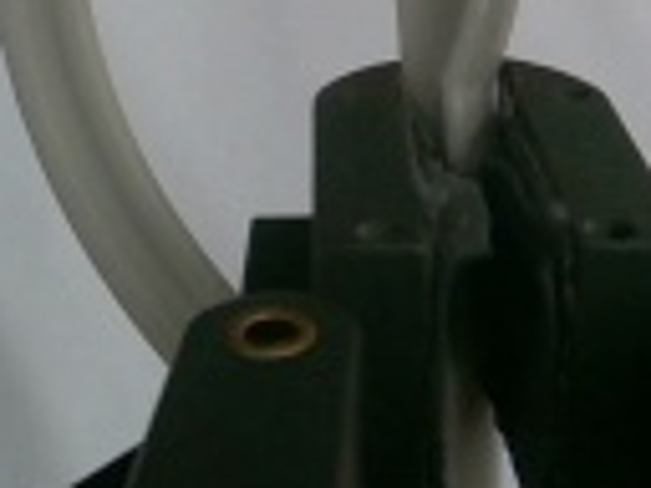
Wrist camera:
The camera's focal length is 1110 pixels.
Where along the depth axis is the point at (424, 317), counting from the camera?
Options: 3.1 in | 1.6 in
3.1 in

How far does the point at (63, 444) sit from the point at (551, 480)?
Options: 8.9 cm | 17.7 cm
17.7 cm

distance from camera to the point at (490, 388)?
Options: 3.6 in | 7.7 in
3.6 in

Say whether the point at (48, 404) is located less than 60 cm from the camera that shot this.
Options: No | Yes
Yes

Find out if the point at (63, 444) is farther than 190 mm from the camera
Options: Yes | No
Yes

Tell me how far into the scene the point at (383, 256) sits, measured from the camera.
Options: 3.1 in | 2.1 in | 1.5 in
3.1 in

